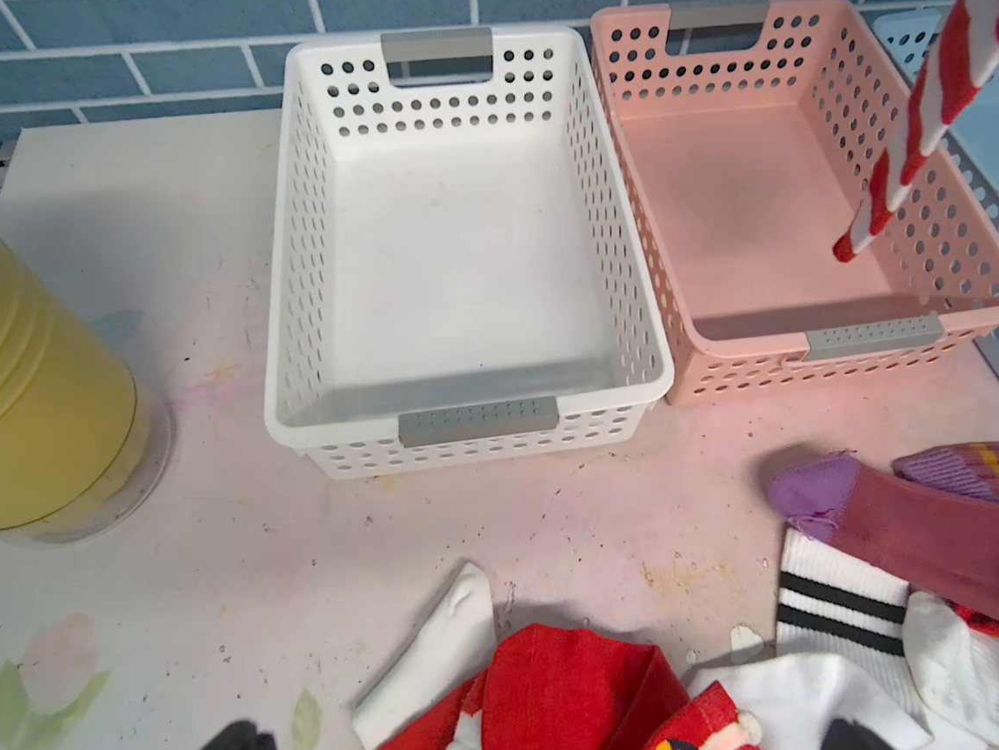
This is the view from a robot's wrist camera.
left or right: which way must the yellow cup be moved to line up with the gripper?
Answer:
right
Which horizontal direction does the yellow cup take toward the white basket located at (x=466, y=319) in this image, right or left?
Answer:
right
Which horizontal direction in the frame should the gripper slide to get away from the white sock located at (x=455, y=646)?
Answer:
right
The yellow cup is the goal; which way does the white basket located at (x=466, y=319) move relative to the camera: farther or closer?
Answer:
closer
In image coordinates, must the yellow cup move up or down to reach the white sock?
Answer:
down
